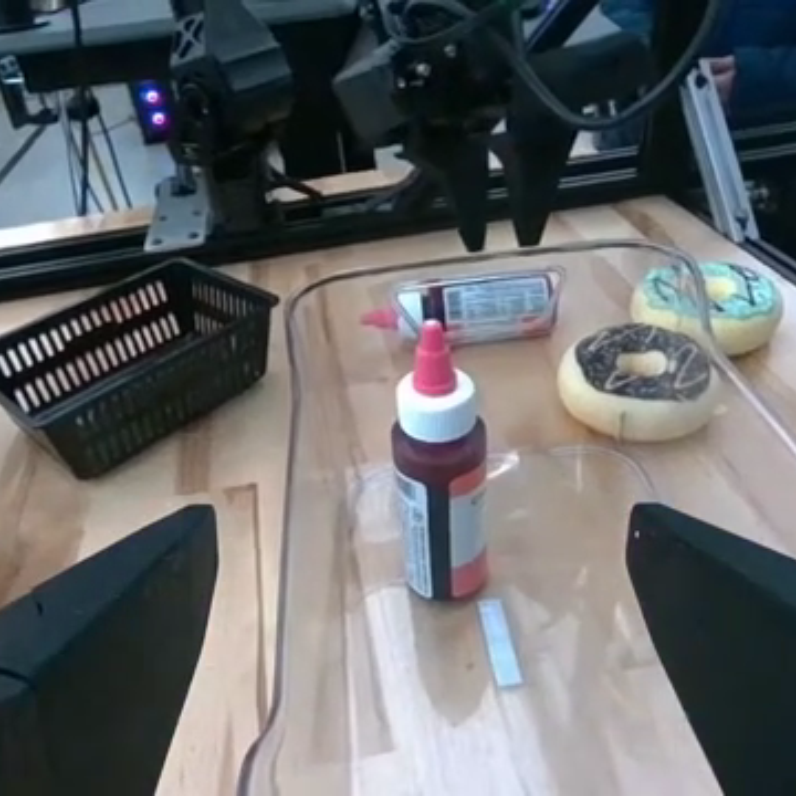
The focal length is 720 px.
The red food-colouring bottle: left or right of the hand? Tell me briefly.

From what I can see, right.

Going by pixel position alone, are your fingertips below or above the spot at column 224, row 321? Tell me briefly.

The fingertips appear below the spot at column 224, row 321 in the image.

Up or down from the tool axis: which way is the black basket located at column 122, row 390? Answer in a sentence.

Shift down.

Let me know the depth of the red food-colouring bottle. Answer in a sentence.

I'd say 24.5 cm.

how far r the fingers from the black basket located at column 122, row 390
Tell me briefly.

About 29.1 cm.

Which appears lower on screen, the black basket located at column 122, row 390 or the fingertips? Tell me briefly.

In the picture, the fingertips appear lower than the black basket located at column 122, row 390.

